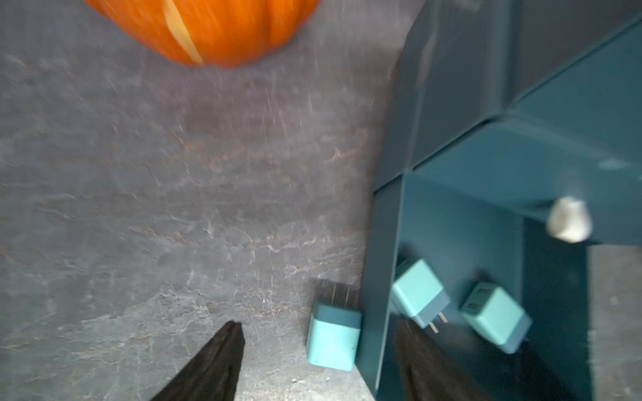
Does the end effector need a leftward or rightward shift to align with the round orange pumpkin located at (205, 30)?
Answer: Left
teleop check: sideways distance from claw to the dark teal plastic drawer chest located at (487, 146) in m?
Answer: Right by 0.088 meters
how far is the round orange pumpkin located at (205, 30) in front of gripper along the direction its pointing
[m]
Answer: 0.136 meters
Ignoring left-right and up-down, how far ahead of the fingers along the approach axis is the dark teal plastic drawer chest located at (487, 146) in m?
Answer: 0.055 meters
